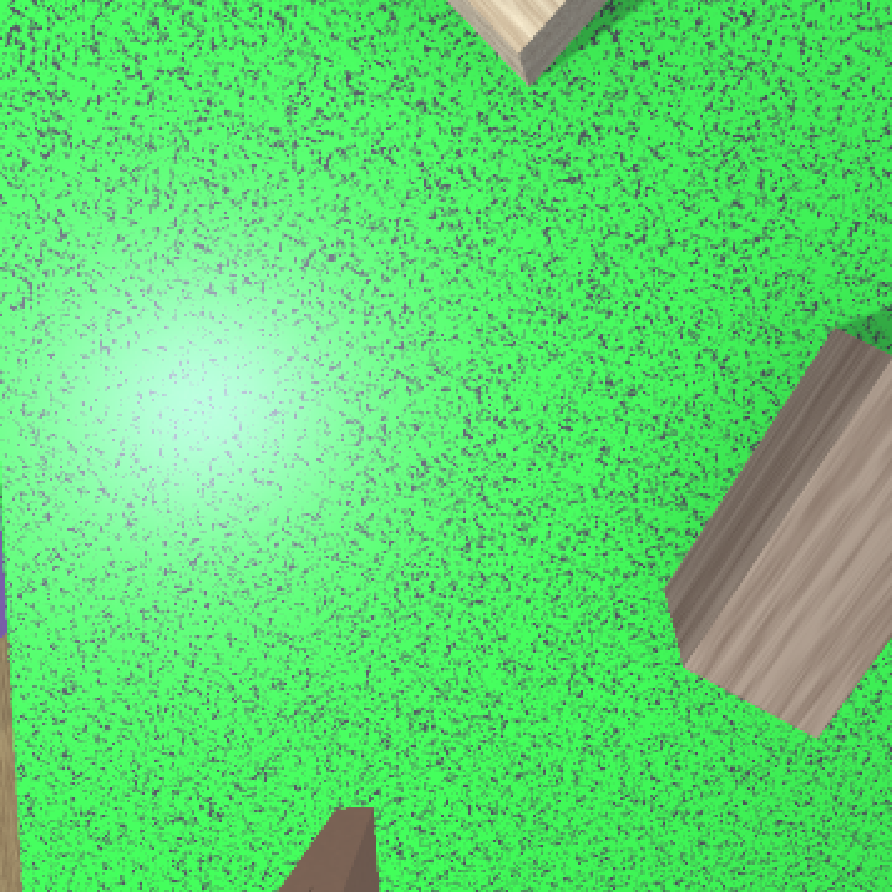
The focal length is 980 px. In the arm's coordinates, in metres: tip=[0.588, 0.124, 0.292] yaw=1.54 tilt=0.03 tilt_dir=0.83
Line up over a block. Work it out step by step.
Block: pixel (833, 531)
Where the gripper would land: (602, 405)
Gap right in the picture ≈ 0.063 m
Gap up in the picture ≈ -0.023 m
Picture right, in the arm's axes = (cos(yaw), sin(yaw)) = (cos(1.54), sin(1.54)) = (0.031, 1.000)
Picture up, in the arm's axes = (-sin(yaw), cos(yaw)) = (-1.000, 0.031)
Move = gap right · picture right + gap up · picture up = 0.063 · (0.031, 1.000) + (-0.023) · (-1.000, 0.031) = (0.025, 0.062) m
Target = tip + move = (0.588, 0.124) + (0.025, 0.062) = (0.613, 0.186) m
Distance to move = √(0.025² + 0.062²) = 0.067 m
Lined up before moving (within 0.02 m)? 0.067 ≥ 0.02, so no
